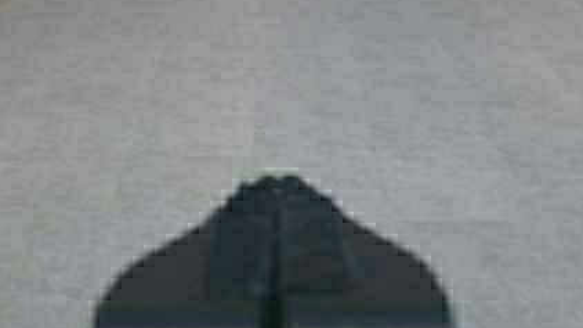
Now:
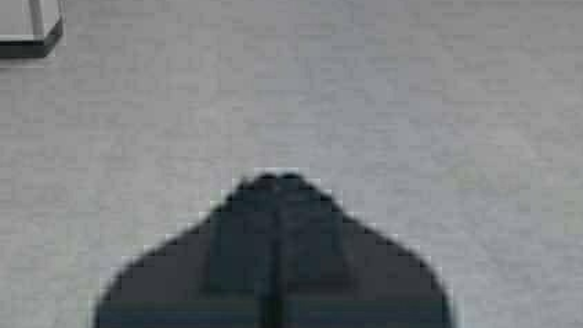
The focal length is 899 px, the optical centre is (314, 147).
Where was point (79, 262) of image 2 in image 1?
[135, 148]
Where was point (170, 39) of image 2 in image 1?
out of view
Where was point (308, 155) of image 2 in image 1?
[343, 68]
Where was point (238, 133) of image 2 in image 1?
[280, 46]
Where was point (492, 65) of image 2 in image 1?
out of view
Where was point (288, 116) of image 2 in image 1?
[326, 34]
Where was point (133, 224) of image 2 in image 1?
[183, 120]
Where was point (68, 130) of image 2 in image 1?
[123, 38]
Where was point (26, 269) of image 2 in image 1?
[89, 152]
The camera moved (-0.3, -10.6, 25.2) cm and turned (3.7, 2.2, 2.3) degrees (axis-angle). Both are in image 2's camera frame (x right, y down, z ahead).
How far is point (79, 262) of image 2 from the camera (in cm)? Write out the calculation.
In image 1: (135, 148)
Lens distortion: small
With the camera's turn undone = (135, 148) rotated by (-3.7, -2.2, -2.3) degrees = (100, 214)
Shift in y = 214 − 262 = -48 px
Pixels from centre = 214 − 147 = 67 px
Depth = (focal length × move down − pixels from centre × move ahead) / shift = (899 × (-10.6) − 67 × 25.2) / (-48) = (-9529.4 − 1688.4) / (-48) = -11217.8 / (-48) = 233.7 cm
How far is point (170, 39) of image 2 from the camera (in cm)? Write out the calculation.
In image 1: out of view, so can't triangulate
Depth ≈ 436.7 cm
